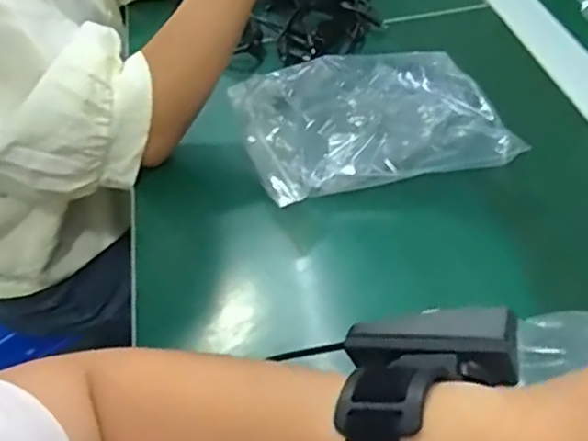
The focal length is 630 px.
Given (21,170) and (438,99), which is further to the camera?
(438,99)

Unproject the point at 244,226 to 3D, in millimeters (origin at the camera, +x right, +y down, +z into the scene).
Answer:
(-42, 5, 534)

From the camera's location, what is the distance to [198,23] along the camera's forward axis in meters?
0.482

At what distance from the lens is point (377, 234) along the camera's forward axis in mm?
523

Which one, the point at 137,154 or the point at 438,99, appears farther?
the point at 438,99

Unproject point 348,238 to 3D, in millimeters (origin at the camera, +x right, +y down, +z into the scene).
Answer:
(45, 15, 521)

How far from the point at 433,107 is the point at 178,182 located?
23.8 cm

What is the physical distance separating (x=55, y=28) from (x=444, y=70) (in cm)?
34.9

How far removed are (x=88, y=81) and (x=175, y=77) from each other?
67mm

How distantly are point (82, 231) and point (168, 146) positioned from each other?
187 mm

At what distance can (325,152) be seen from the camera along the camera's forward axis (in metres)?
0.503

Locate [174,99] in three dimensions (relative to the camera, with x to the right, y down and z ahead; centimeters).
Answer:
(-9.4, -9.5, 49.4)

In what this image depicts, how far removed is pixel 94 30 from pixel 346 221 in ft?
0.800

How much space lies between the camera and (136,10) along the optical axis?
29.82 inches

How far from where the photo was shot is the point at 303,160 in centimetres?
49.9

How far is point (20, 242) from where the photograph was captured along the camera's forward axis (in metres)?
0.638

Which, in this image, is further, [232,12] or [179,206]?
[179,206]

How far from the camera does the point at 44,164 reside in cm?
47.2

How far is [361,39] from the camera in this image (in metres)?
0.670

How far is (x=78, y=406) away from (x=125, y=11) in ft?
1.942

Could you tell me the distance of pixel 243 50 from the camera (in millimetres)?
631

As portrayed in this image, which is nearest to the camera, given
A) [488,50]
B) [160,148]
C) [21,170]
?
[21,170]

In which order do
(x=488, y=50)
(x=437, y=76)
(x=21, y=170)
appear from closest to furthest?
(x=21, y=170), (x=437, y=76), (x=488, y=50)
